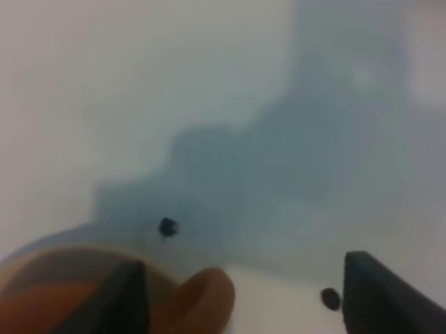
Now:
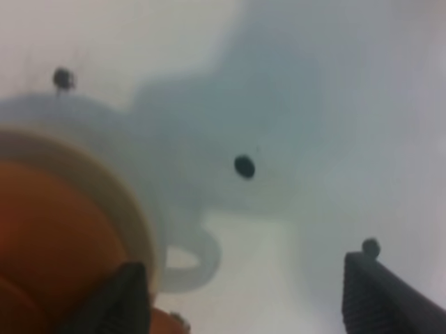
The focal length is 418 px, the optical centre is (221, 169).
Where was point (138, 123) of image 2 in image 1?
[230, 262]
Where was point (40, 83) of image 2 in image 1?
[148, 235]
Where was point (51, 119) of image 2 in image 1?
[157, 263]
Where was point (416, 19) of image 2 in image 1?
out of view
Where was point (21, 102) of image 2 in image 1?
[133, 250]
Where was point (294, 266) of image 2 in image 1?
out of view
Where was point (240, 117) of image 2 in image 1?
[323, 252]
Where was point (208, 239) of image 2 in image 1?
out of view
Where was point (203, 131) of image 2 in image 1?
[290, 267]
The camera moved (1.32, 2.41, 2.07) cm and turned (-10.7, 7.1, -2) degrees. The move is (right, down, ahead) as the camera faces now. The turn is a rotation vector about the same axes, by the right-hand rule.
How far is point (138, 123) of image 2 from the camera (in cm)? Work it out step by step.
Same point in image 1: (230, 262)
Lens distortion: small
Corrected for the turn = (230, 262) rotated by (10.7, -7.1, 2) degrees = (176, 182)
Disparity in y = 182 - 123 = 59 px
Pixels from centre = 182 - 169 = 13 px
Depth = (focal length × move down - pixels from centre × move ahead) / disparity = (418 × 2.41 - 13 × 2.07) / 59 = (1007.38 - 26.91) / 59 = 980.47 / 59 = 16.6 cm
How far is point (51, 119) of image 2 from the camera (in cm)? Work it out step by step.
Same point in image 1: (157, 263)
Lens distortion: small
Corrected for the turn = (157, 263) rotated by (10.7, -7.1, 2) degrees = (103, 182)
Disparity in y = 182 - 119 = 63 px
Pixels from centre = 182 - 169 = 13 px
Depth = (focal length × move down - pixels from centre × move ahead) / disparity = (418 × 2.41 - 13 × 2.07) / 63 = (1007.38 - 26.91) / 63 = 980.47 / 63 = 15.6 cm
